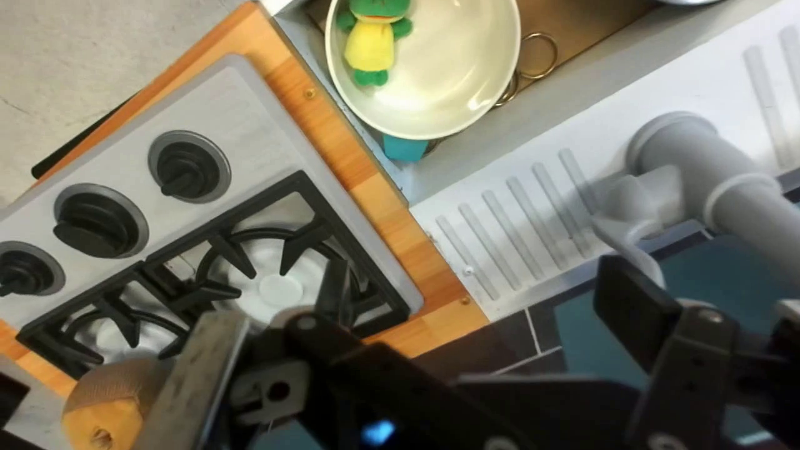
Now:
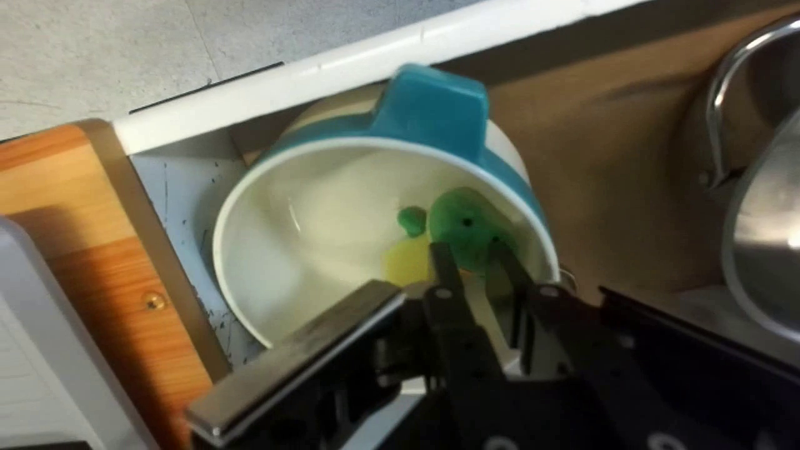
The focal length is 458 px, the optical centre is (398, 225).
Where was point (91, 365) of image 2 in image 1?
[294, 129]
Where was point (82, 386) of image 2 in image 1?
[294, 139]
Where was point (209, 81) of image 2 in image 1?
hidden
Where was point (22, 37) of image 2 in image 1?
[84, 59]
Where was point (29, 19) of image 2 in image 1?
[84, 41]
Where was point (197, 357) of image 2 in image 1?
[341, 121]
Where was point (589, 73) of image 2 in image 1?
out of view
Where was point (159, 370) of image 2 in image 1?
[323, 136]
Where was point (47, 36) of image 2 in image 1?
[103, 51]
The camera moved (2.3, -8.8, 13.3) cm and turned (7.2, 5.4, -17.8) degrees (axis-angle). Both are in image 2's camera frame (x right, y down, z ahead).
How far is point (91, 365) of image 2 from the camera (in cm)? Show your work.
In image 1: (294, 129)
Lens distortion: small
With the camera's turn undone = (294, 129) rotated by (-7.2, -5.4, 17.8) degrees = (277, 152)
Disparity in y = 152 - 365 = -213 px
Pixels from centre = 152 - 225 = -73 px
Depth = (focal length * move down - pixels from centre * move ahead) / disparity = (458 * (-8.8) - (-73) * 13.3) / (-213) = (-4030.4 - (-970.9)) / (-213) = -3059.5 / (-213) = 14.4 cm
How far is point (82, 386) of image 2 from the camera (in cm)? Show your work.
In image 1: (294, 139)
Lens distortion: small
With the camera's turn undone = (294, 139) rotated by (-7.2, -5.4, 17.8) degrees = (274, 161)
Disparity in y = 161 - 386 = -225 px
Pixels from centre = 161 - 225 = -64 px
Depth = (focal length * move down - pixels from centre * move ahead) / disparity = (458 * (-8.8) - (-64) * 13.3) / (-225) = (-4030.4 - (-851.2)) / (-225) = -3179.2 / (-225) = 14.1 cm
